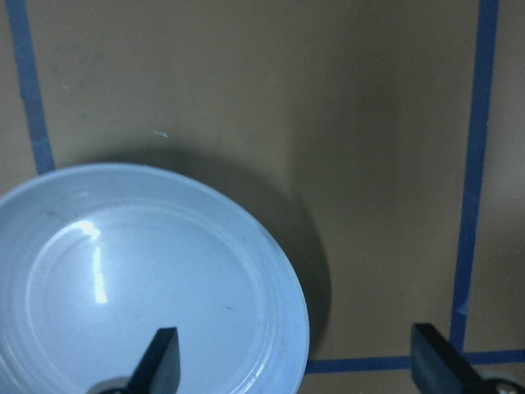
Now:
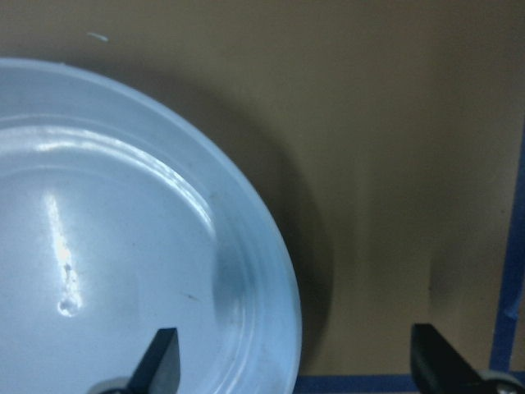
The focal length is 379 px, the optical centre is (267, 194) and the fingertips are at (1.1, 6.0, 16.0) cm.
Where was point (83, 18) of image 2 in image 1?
[149, 121]
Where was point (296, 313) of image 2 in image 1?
[305, 318]
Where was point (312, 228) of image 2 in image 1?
[316, 259]
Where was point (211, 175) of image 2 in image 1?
[241, 226]
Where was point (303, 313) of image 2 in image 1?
[310, 318]
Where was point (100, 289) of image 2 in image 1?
[164, 303]
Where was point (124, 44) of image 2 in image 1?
[178, 138]
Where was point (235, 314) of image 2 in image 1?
[261, 319]
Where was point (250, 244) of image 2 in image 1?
[271, 271]
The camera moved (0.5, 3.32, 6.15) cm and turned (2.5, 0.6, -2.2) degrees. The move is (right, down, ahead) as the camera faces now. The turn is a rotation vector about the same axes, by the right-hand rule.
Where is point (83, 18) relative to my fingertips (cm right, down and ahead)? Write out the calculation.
Match in image 1: (149, 121)
Lens distortion: small
Corrected for the turn = (149, 121) rotated by (-2.5, -0.6, 2.2) degrees = (148, 133)
Disparity in y = 133 − 18 = 115 px
Pixels from centre = 133 − 194 = -61 px
Depth = (focal length × move down − pixels from centre × move ahead) / disparity = (379 × 3.32 − (-61) × 6.15) / 115 = (1258.28 − (-375.15)) / 115 = 1633.43 / 115 = 14.2 cm
Right of the camera = (x − centre x) × depth / focal length = (83 − 267) × 14.2 / 379 = -6.9 cm
Down from the camera = (y − centre y) × depth / focal length = (18 − 194) × 14.2 / 379 = -6.6 cm
Offset = (right, down, depth) − fingertips = (-6.9, -6.6, 14.2) − (1.1, 6.0, 16.0) = (-8.0, -12.6, -1.8) cm
Would the fingertips close on that exact spot? no
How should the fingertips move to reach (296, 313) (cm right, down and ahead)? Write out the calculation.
Match in image 1: (305, 318)
Lens distortion: small
Corrected for the turn = (305, 318) rotated by (-2.5, -0.6, 2.2) degrees = (296, 338)
Disparity in y = 338 − 313 = 25 px
Pixels from centre = 338 − 194 = 144 px
Depth = (focal length × move down − pixels from centre × move ahead) / disparity = (379 × 3.32 − 144 × 6.15) / 25 = (1258.28 − 885.6) / 25 = 372.68 / 25 = 14.9 cm
Right of the camera = (x − centre x) × depth / focal length = (296 − 267) × 14.9 / 379 = 1.1 cm
Down from the camera = (y − centre y) × depth / focal length = (313 − 194) × 14.9 / 379 = 4.7 cm
Offset = (right, down, depth) − fingertips = (1.1, 4.7, 14.9) − (1.1, 6.0, 16.0) = (0.0, -1.3, -1.1) cm
Would the fingertips close on that exact spot? maybe
